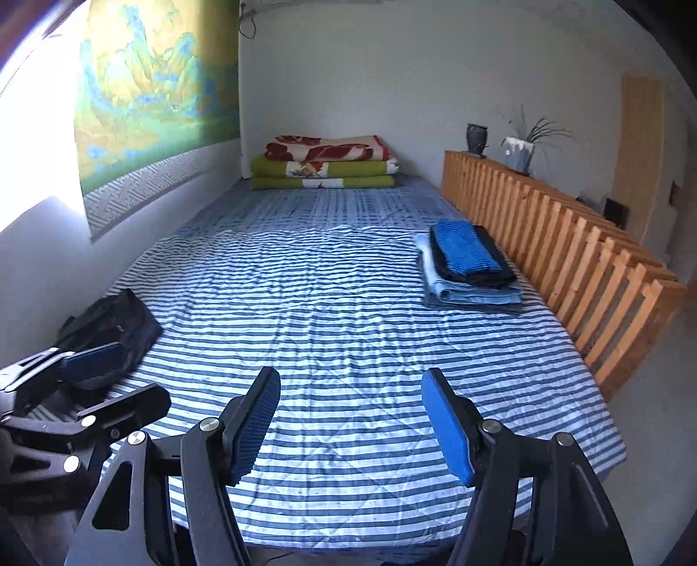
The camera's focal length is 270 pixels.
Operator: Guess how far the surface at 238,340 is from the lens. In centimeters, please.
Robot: ~52.7 cm
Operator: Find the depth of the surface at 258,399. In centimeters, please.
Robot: ~9.5 cm
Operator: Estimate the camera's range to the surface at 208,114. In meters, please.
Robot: ~1.104 m
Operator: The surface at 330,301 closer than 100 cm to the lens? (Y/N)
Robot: Y
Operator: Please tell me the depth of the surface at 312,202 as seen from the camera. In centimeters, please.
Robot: ~127.3 cm
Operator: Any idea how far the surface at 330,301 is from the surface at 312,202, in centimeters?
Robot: ~83.1 cm
